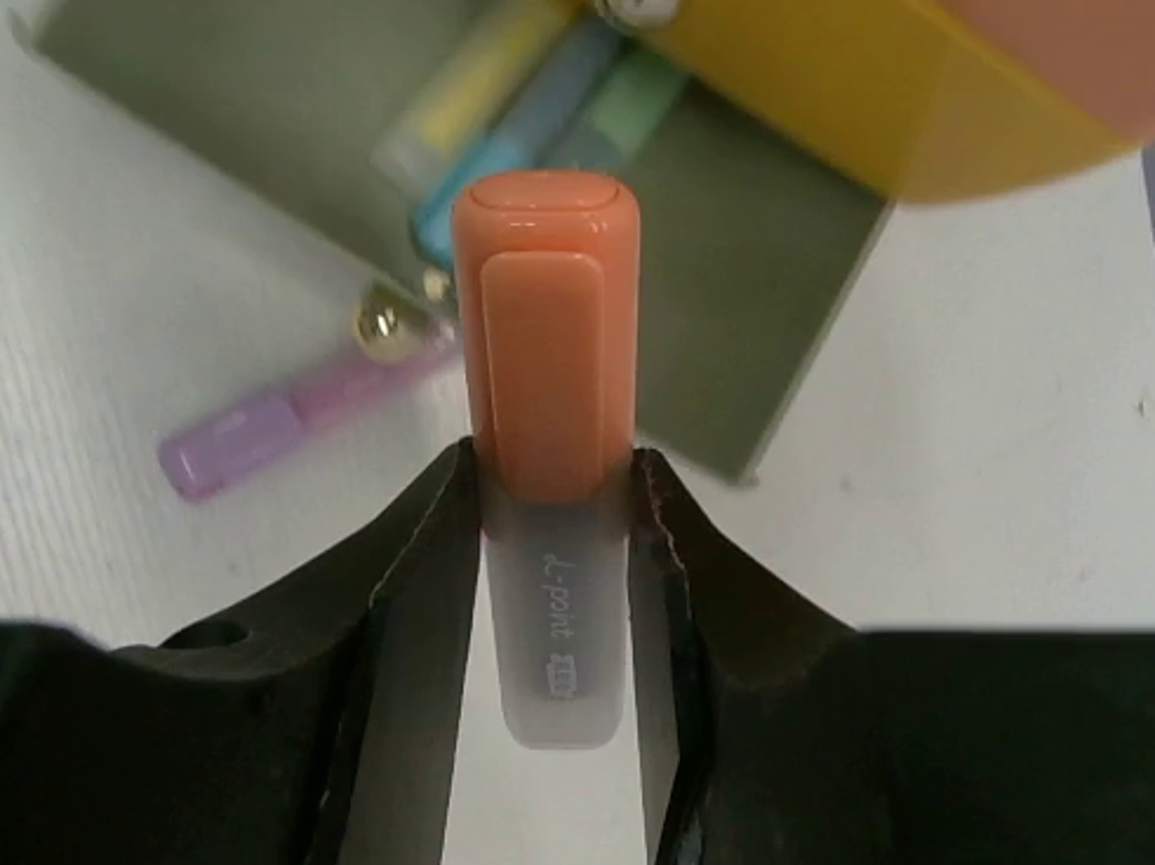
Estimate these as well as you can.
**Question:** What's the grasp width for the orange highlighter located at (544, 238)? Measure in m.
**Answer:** 0.022

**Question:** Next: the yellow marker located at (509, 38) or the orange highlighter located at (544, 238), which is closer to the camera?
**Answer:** orange highlighter

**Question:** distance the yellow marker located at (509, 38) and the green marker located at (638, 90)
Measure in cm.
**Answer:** 4.5

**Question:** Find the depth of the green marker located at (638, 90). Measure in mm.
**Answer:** 302

